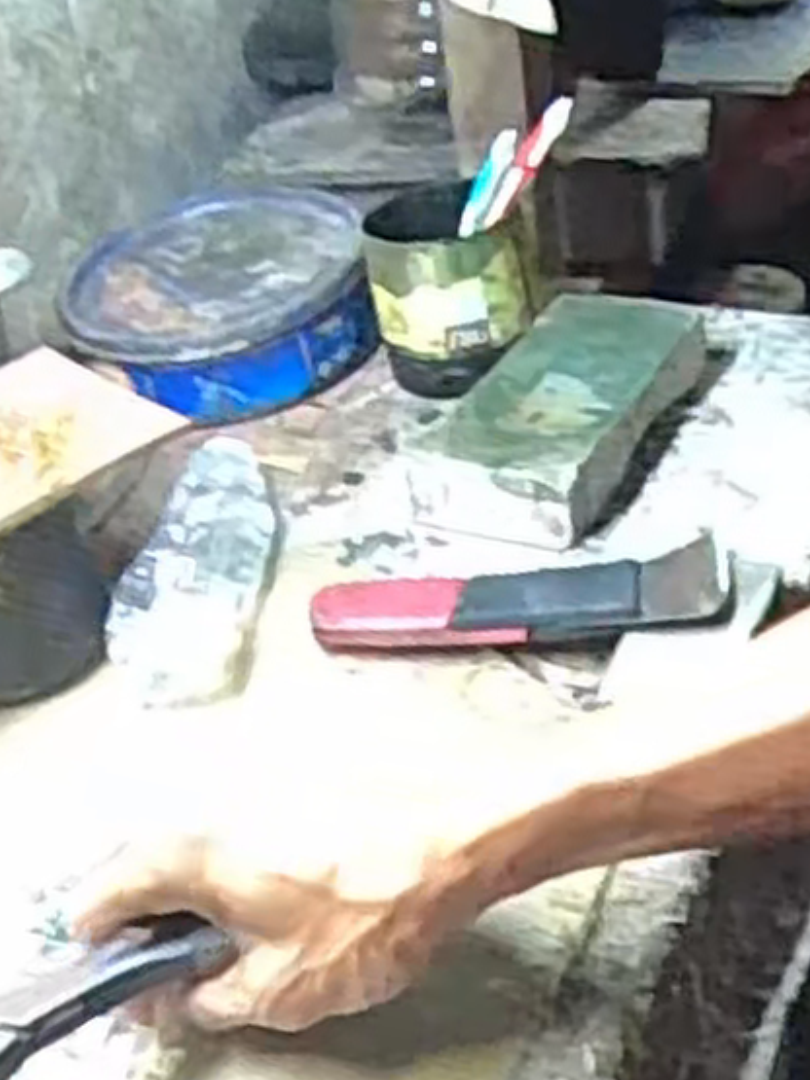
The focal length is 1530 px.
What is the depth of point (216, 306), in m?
0.89
